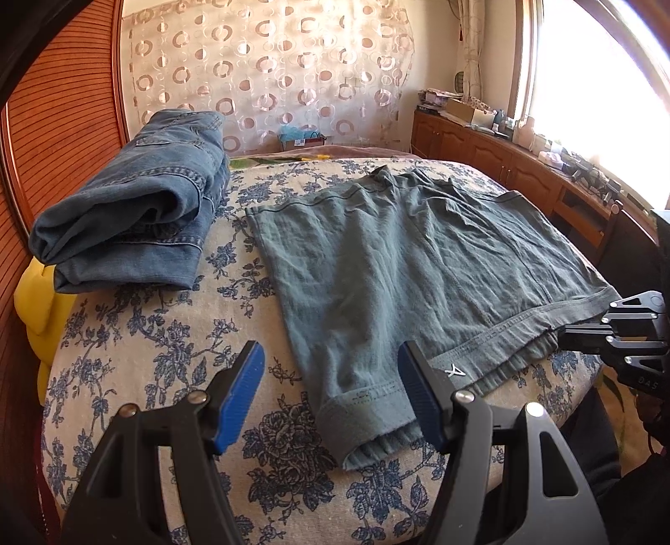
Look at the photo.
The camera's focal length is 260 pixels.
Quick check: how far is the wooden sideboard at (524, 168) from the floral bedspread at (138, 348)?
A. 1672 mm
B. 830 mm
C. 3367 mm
A
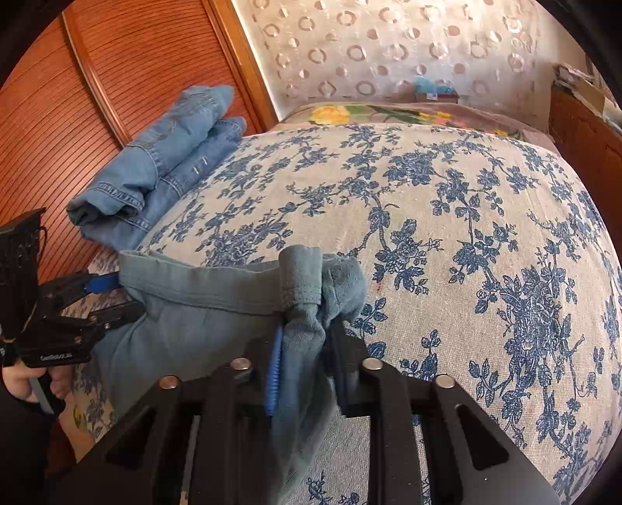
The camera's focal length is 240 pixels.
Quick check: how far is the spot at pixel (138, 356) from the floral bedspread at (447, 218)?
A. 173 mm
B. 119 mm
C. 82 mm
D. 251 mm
D
